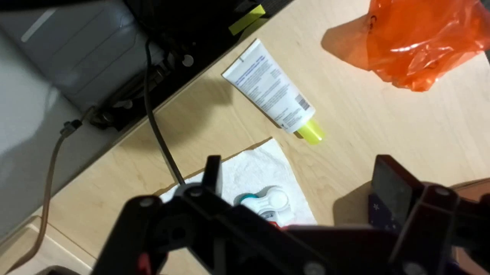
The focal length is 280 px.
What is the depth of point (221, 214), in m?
0.094
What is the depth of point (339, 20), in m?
0.284
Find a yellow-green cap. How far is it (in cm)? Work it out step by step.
Position in the image: (310, 131)
Edge pixels: (305, 139), (319, 126)
Apparent size = sqrt((319 - 305)^2 + (139 - 126)^2) = 19 px
Physical size ≈ 2.1 cm
Distance = focal length * physical size / apparent size = 280 * 2.1 / 19 = 30.9 cm
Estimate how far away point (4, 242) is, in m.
0.387
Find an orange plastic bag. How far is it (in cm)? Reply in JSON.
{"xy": [415, 36], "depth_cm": 25.6}
